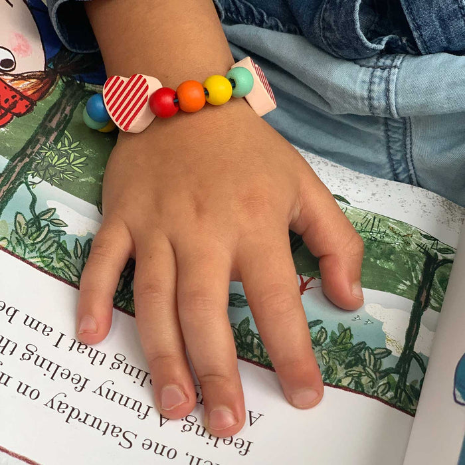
The teal bead @ column 240, row 81 has a depth from the camera of 274 millimeters.
The Euclidean distance from the yellow bead @ column 218, row 90 to the striped heart bead @ column 130, row 101 measures 32 millimeters.
From the lens, the surface at column 143, row 62 is about 289 millimeters away.
The distance between the lens and the yellow bead @ column 218, row 90 is 269 millimeters.
